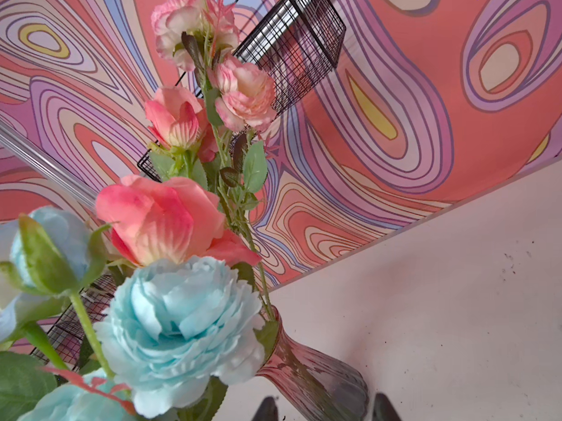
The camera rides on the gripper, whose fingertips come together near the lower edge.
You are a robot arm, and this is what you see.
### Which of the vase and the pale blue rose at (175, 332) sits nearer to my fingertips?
the pale blue rose

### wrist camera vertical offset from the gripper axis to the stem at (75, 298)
up by 1.3 cm

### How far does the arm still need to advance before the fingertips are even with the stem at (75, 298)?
3.8 cm

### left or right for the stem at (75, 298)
left

